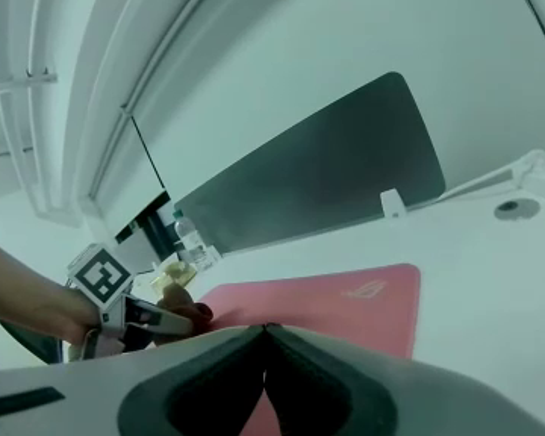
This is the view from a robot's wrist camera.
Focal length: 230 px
point (468, 108) observed depth: 0.454 m.
distance from point (264, 0) to point (377, 336): 0.940 m.
range to point (348, 336): 0.216 m.
point (377, 336) vs point (382, 84) farther: Point (382, 84).
point (235, 120) depth estimate: 0.858 m.
distance camera to point (415, 140): 0.350 m.
point (264, 0) camera depth: 0.592 m.
